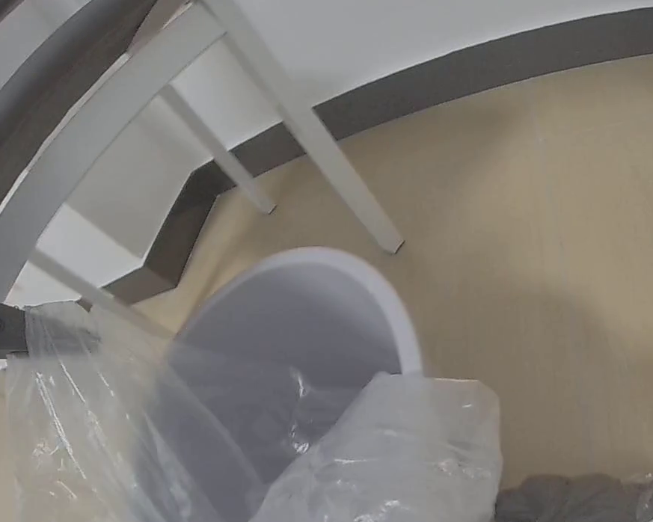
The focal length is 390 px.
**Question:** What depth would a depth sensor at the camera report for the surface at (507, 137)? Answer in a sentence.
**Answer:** The surface at (507, 137) has a depth from the camera of 22.5 inches.

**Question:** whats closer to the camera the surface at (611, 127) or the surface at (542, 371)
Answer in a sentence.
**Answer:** Of the two, the surface at (611, 127) and the surface at (542, 371), the one nearest the camera is the surface at (542, 371).

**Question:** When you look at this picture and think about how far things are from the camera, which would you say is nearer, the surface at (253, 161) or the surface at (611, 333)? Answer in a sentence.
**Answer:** Of the surface at (253, 161) and the surface at (611, 333), the one in front from the camera's view is the surface at (611, 333).

